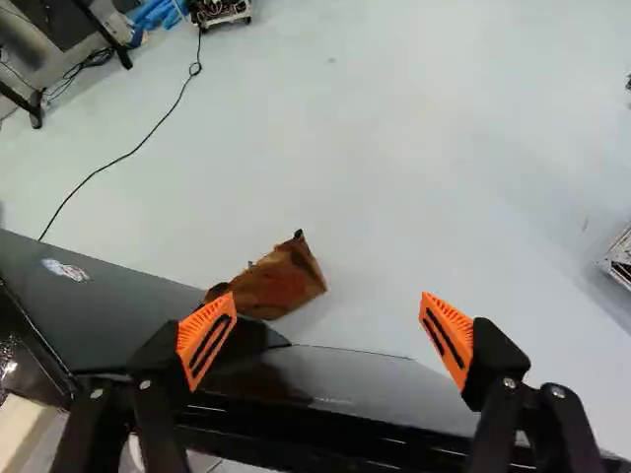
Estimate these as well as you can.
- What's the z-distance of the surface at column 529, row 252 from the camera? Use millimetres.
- 961 mm
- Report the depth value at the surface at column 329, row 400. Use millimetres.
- 228 mm
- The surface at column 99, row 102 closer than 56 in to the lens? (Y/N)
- N
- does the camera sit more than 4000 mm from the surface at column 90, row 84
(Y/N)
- N
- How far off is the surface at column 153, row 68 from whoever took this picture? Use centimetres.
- 183.4 cm
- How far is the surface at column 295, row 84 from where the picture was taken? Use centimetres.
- 151.8 cm
